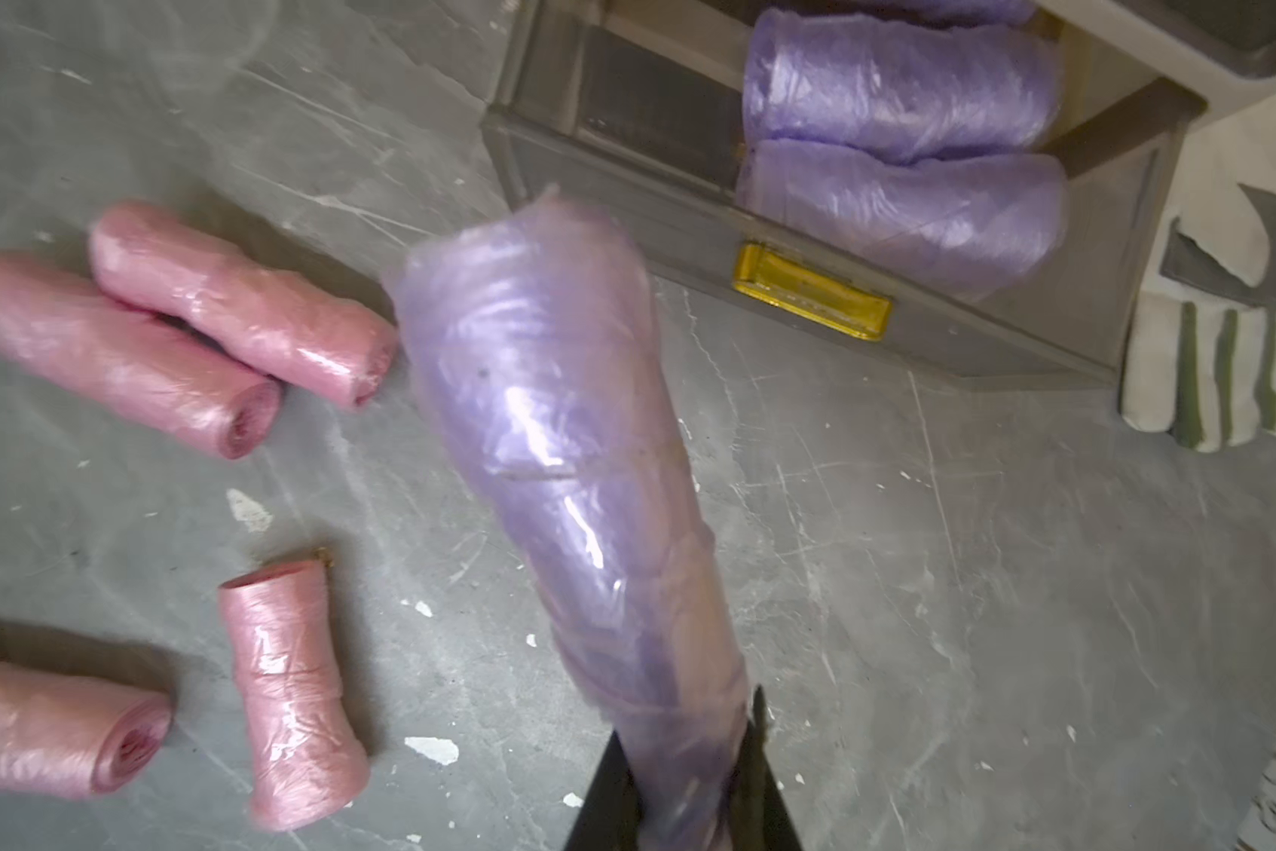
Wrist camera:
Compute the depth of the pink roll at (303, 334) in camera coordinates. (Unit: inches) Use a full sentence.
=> The camera sees the pink roll at (303, 334) at a depth of 8.3 inches.
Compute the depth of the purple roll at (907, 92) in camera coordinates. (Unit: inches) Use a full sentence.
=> The camera sees the purple roll at (907, 92) at a depth of 6.2 inches.
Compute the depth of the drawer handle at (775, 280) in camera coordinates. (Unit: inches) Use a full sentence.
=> The camera sees the drawer handle at (775, 280) at a depth of 6.0 inches.
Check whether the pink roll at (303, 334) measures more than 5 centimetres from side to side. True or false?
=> false
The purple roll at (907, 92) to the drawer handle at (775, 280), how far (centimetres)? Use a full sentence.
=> The distance from the purple roll at (907, 92) to the drawer handle at (775, 280) is 7.0 centimetres.
